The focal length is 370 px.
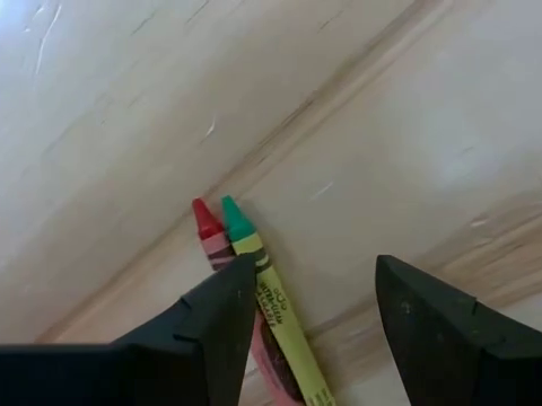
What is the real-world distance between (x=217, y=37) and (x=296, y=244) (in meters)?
0.067

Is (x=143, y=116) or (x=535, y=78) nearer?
(x=535, y=78)

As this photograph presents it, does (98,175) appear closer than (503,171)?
No

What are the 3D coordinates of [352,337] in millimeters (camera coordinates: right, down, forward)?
(26, 42, 114)

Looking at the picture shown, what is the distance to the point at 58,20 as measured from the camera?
0.121m

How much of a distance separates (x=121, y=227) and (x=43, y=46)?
0.065m

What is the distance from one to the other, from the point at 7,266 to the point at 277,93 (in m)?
0.122

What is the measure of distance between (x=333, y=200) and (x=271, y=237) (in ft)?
0.075

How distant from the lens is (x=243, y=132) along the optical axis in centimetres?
11.2

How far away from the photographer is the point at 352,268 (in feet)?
0.362

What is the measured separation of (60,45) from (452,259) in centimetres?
14.1

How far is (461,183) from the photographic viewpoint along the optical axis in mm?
100

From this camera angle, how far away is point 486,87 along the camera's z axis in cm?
9.5

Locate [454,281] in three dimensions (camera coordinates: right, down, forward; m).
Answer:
(0.053, 0.023, 0.104)

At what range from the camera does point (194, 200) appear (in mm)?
116

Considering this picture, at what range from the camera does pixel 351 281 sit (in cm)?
11.1

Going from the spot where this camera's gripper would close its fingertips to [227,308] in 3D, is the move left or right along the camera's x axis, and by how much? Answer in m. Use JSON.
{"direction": "left", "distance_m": 0.023}

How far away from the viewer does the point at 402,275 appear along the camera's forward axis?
88 mm

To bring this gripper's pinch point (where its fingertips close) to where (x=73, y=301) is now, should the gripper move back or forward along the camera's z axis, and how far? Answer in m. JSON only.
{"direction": "forward", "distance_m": 0.028}

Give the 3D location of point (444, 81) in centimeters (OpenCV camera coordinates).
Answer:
(4.7, -3.3, 9.7)

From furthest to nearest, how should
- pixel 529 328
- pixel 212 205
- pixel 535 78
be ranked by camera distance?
pixel 212 205, pixel 535 78, pixel 529 328

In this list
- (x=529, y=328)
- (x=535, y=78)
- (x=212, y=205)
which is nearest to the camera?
(x=529, y=328)

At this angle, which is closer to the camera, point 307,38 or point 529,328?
point 529,328

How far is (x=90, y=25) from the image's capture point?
11.9 cm

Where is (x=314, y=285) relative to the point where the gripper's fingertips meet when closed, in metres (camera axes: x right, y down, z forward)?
(-0.001, 0.006, 0.005)

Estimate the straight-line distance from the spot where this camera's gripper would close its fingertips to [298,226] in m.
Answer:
0.015

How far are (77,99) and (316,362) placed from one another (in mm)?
118
